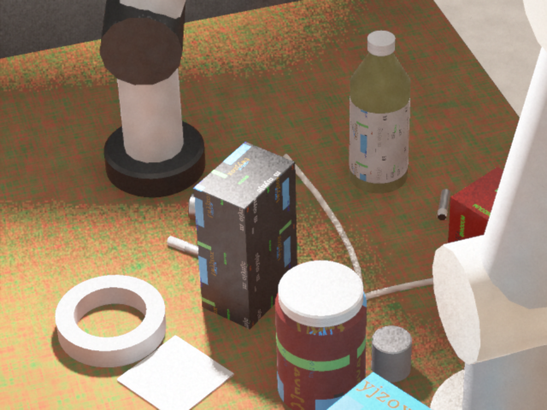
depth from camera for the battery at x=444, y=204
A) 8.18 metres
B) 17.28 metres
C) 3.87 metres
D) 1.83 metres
D
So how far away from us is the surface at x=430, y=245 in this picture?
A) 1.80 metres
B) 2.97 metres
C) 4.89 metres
A
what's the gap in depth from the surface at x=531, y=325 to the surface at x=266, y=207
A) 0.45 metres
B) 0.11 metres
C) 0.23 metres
C
